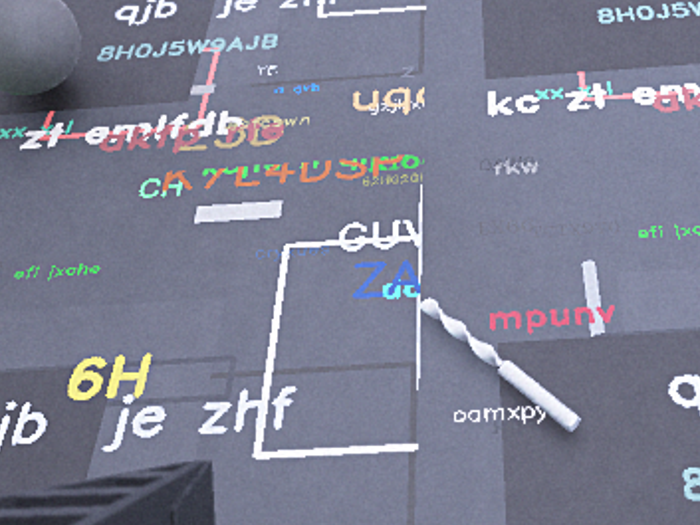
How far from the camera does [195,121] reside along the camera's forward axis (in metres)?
0.356

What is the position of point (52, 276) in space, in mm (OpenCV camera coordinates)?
(-90, 4, 318)

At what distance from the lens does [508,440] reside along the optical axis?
0.830ft

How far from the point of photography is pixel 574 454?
247 mm

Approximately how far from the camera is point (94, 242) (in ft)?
1.064

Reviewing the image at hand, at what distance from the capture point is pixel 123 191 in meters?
0.338

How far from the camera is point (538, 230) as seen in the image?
11.68 inches

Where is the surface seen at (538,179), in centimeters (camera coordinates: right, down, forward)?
(6.0, -2.6, 31.0)

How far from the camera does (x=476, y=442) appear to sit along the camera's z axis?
25.4cm

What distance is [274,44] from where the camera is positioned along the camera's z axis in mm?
378
